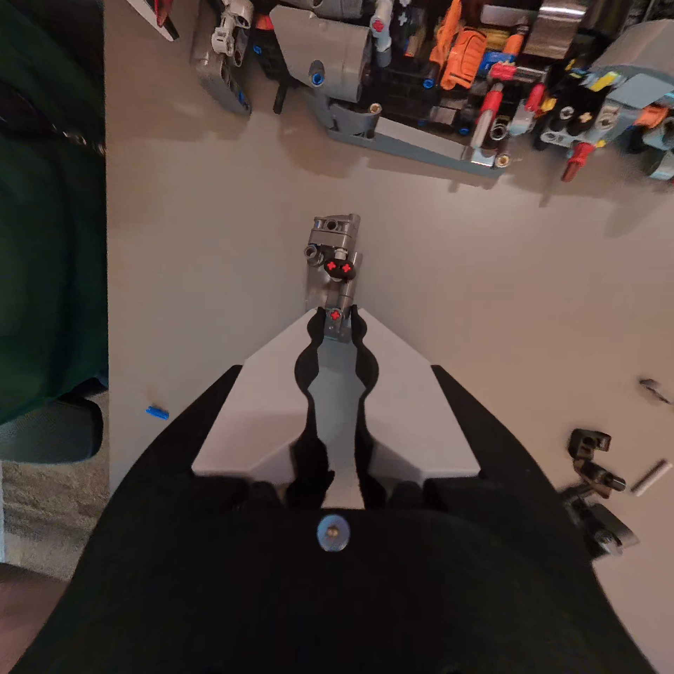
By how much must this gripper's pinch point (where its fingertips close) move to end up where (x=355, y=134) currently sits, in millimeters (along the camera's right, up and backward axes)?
(10, 100, -8)

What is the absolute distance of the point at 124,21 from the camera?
197 millimetres

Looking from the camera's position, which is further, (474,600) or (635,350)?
(635,350)

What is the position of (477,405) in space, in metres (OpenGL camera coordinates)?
(0.040, -0.019, -0.079)

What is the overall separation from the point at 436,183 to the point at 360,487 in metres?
0.19

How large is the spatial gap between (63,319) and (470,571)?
0.29 meters

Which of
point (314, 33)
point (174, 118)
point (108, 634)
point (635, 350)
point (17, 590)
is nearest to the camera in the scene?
point (108, 634)

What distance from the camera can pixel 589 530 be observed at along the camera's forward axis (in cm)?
14.8

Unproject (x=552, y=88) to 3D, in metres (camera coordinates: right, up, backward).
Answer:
(0.094, 0.109, -0.124)

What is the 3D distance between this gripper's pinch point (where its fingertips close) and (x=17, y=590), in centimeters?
48.7

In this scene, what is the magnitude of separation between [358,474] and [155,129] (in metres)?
0.28

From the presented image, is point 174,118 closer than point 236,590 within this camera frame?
No

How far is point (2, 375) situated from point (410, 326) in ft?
0.94

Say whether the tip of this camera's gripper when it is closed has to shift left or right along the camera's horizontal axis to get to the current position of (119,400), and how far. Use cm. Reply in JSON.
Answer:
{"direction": "left", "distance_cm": 17.1}

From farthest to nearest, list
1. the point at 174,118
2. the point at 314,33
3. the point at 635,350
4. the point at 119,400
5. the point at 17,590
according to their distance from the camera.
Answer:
the point at 17,590 → the point at 119,400 → the point at 174,118 → the point at 635,350 → the point at 314,33

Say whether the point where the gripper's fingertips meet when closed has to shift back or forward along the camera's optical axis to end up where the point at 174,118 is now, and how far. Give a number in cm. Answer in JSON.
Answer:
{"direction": "forward", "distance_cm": 4.2}

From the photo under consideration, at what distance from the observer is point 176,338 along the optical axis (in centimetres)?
20.7

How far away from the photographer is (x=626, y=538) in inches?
5.35

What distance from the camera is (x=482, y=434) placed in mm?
72

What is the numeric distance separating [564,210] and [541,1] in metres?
0.09

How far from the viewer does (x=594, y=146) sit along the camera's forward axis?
0.13 meters

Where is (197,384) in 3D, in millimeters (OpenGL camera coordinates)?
(-102, -34, -206)

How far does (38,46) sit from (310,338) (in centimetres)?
29.8

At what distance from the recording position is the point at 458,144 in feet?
0.50

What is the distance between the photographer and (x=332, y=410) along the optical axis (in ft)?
0.61

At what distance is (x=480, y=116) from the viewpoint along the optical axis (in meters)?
0.14

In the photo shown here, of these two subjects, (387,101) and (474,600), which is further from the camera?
(387,101)
